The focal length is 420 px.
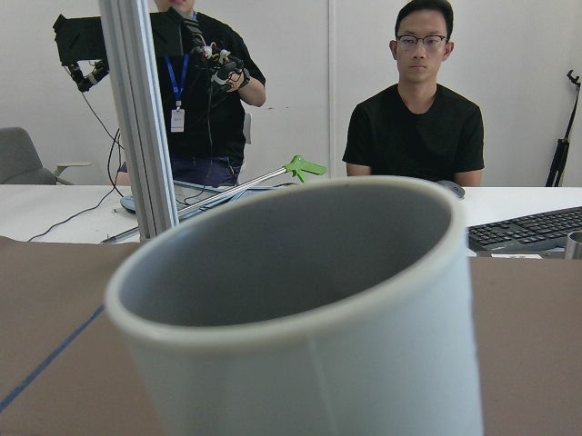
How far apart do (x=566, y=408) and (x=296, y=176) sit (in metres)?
0.998

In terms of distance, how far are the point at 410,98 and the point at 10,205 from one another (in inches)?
53.49

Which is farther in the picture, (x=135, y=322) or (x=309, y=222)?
(x=309, y=222)

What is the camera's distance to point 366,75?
2345 millimetres

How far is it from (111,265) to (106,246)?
0.295 ft

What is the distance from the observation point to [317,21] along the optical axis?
2274 mm

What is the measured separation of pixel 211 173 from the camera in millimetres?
1618

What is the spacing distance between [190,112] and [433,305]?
1671mm

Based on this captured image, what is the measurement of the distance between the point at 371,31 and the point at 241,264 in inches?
94.32

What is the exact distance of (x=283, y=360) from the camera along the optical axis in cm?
7.2

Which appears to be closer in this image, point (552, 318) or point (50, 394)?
point (50, 394)

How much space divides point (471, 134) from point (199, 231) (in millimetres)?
1414

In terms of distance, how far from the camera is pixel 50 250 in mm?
766

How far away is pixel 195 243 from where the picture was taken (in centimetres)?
13.0

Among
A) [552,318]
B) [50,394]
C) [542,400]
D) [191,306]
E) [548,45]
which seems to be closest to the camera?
[191,306]

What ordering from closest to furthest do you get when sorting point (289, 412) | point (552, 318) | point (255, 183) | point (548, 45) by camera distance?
1. point (289, 412)
2. point (552, 318)
3. point (255, 183)
4. point (548, 45)

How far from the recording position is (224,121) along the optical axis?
1.669m

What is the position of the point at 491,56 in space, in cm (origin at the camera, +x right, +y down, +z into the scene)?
(105.5, -84.8, 222.3)

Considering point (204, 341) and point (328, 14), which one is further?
point (328, 14)

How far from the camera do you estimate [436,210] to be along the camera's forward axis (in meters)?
0.113

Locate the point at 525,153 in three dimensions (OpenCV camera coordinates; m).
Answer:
(1.310, -0.353, 2.361)

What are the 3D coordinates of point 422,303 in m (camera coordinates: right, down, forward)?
(0.025, 0.017, 0.079)

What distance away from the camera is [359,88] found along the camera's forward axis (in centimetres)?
237.4
